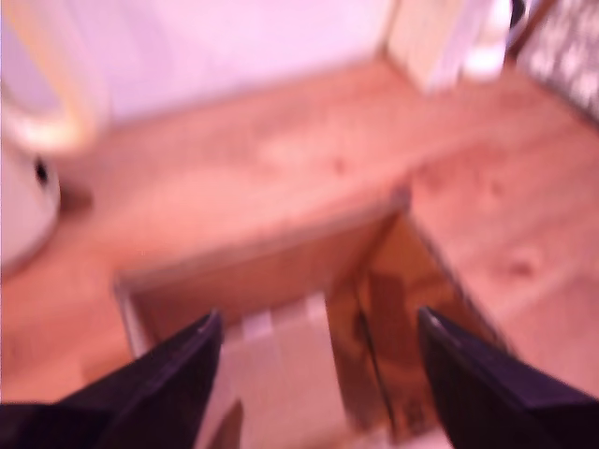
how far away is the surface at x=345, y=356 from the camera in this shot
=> 0.324 m
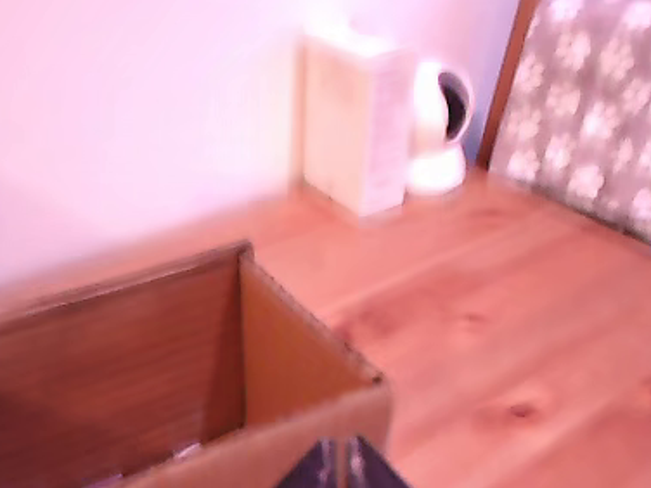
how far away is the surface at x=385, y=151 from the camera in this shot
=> 0.708 m
